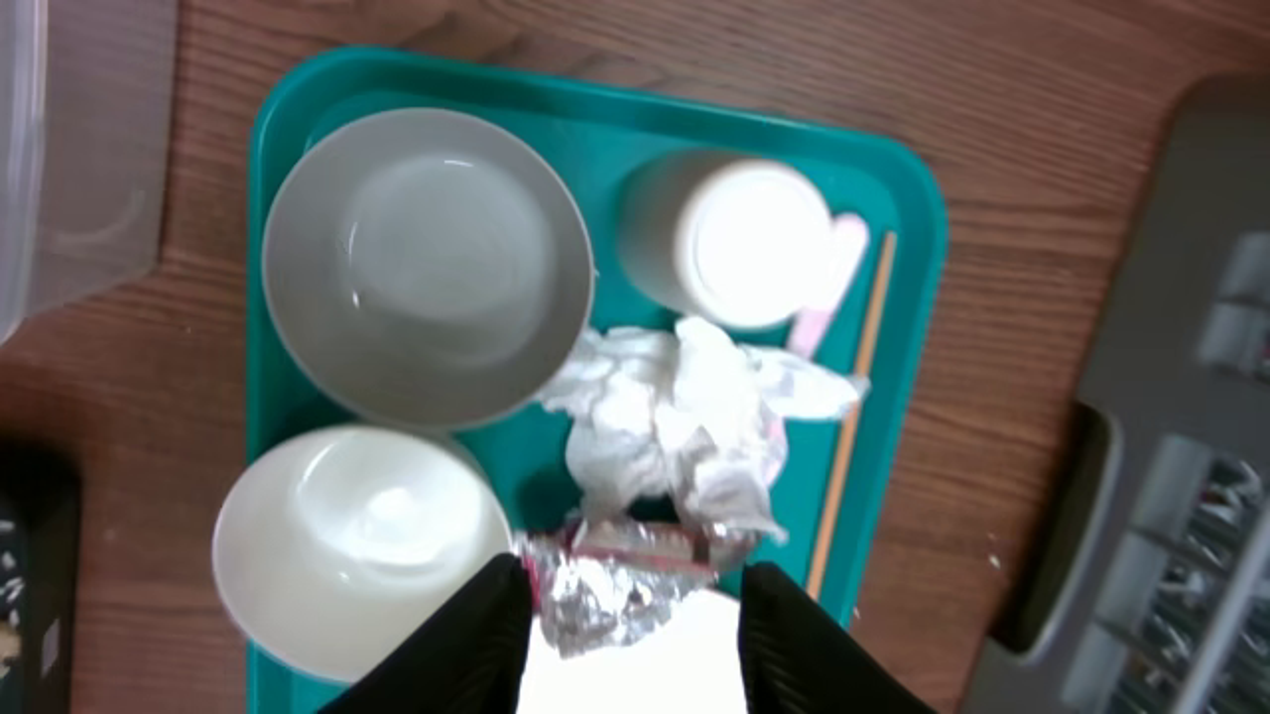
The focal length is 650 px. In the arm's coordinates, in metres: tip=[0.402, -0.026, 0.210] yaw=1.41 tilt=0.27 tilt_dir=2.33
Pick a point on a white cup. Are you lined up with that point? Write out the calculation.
White cup: at (725, 215)
Going straight down, the gripper lands at: (563, 338)
Error right in the image: about 0.052 m
Error up in the image: about 0.051 m
Image right, in the arm's axes = (cos(yaw), sin(yaw)) = (cos(1.41), sin(1.41)) = (0.160, 0.987)
Image up, in the arm's axes = (-sin(yaw), cos(yaw)) = (-0.987, 0.160)
Move = error right * image right + error up * image up = 0.052 * (0.160, 0.987) + 0.051 * (-0.987, 0.160) = (-0.042, 0.059) m
Goal = tip + move = (0.402, -0.026) + (-0.042, 0.059) = (0.360, 0.033) m
Length of the move = sqrt((-0.042)^2 + 0.059^2) = 0.072 m
Lined up (within 0.02 m)? 0.072 >= 0.02, so no
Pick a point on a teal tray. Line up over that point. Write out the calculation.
Teal tray: at (598, 129)
Going straight down, the gripper lands at: (563, 338)
Error right in the image: about 0.019 m
Error up in the image: about 0.085 m
Image right, in the arm's axes = (cos(yaw), sin(yaw)) = (cos(1.41), sin(1.41)) = (0.160, 0.987)
Image up, in the arm's axes = (-sin(yaw), cos(yaw)) = (-0.987, 0.160)
Move = error right * image right + error up * image up = 0.019 * (0.160, 0.987) + 0.085 * (-0.987, 0.160) = (-0.081, 0.032) m
Goal = tip + move = (0.402, -0.026) + (-0.081, 0.032) = (0.321, 0.006) m
Length of the move = sqrt((-0.081)^2 + 0.032^2) = 0.087 m
Lined up to begin with (within 0.02 m)? 0.087 >= 0.02, so no
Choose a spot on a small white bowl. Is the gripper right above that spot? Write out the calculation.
Small white bowl: at (364, 522)
Going straight down, the gripper lands at: (563, 338)
Error right in the image: about -0.094 m
Error up in the image: about -0.096 m
Image right, in the arm's axes = (cos(yaw), sin(yaw)) = (cos(1.41), sin(1.41)) = (0.160, 0.987)
Image up, in the arm's axes = (-sin(yaw), cos(yaw)) = (-0.987, 0.160)
Move = error right * image right + error up * image up = -0.094 * (0.160, 0.987) + (-0.096) * (-0.987, 0.160) = (0.080, -0.108) m
Goal = tip + move = (0.402, -0.026) + (0.080, -0.108) = (0.482, -0.134) m
Length of the move = sqrt(0.080^2 + (-0.108)^2) = 0.134 m
Lined up (within 0.02 m)? 0.134 >= 0.02, so no
